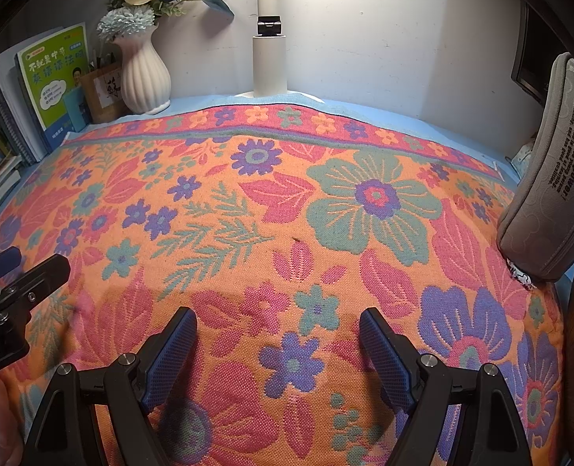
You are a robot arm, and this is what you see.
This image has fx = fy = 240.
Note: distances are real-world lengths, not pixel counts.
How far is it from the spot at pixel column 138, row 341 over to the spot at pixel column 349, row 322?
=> Roughly 12.1 cm
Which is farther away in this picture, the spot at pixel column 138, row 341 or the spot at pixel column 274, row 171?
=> The spot at pixel column 274, row 171
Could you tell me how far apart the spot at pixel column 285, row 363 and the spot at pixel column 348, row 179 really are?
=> Roughly 15.6 cm
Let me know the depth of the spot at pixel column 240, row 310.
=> Roughly 12.6 cm
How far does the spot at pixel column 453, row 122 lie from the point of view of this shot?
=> Roughly 33.4 cm
